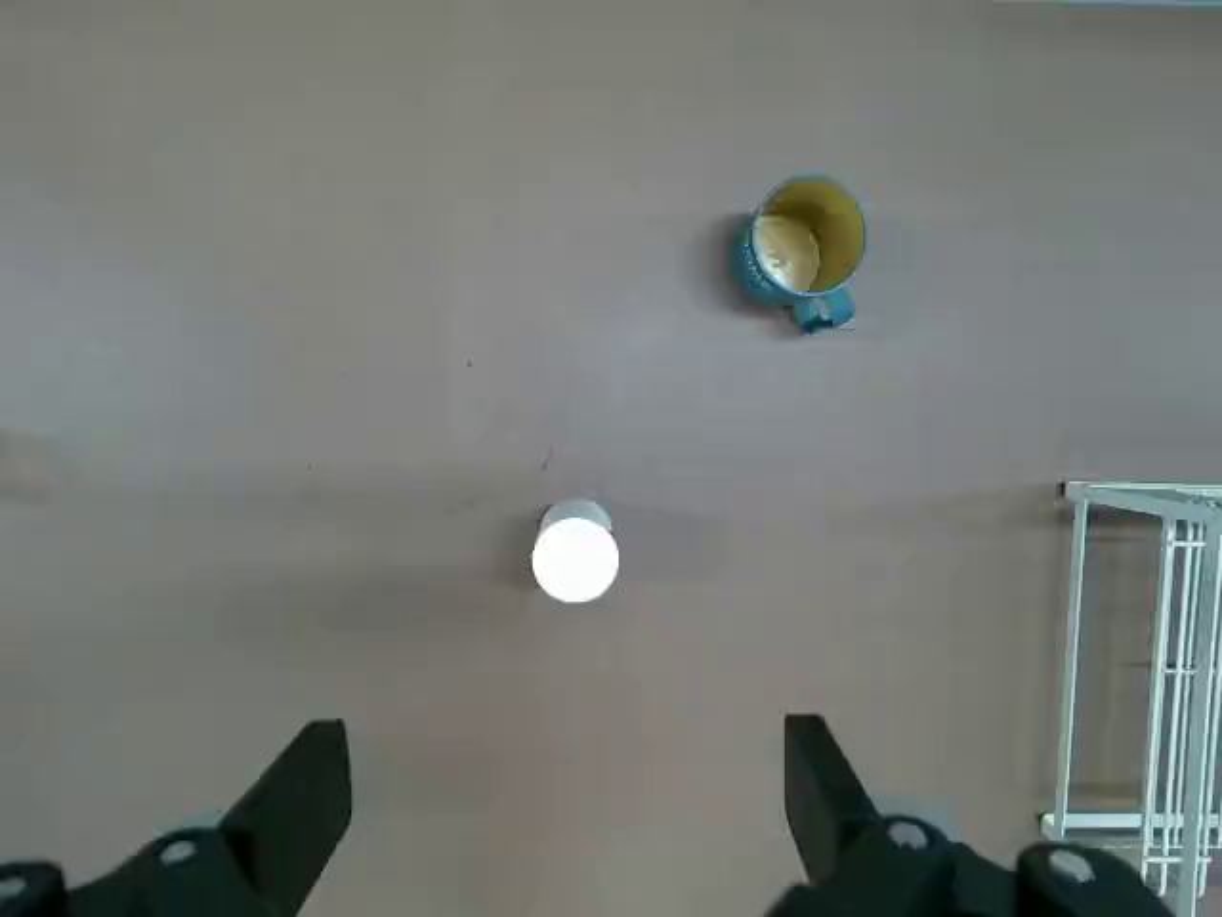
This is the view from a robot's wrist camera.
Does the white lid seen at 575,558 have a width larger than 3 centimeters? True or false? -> true
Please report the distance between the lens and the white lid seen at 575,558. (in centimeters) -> 48.9
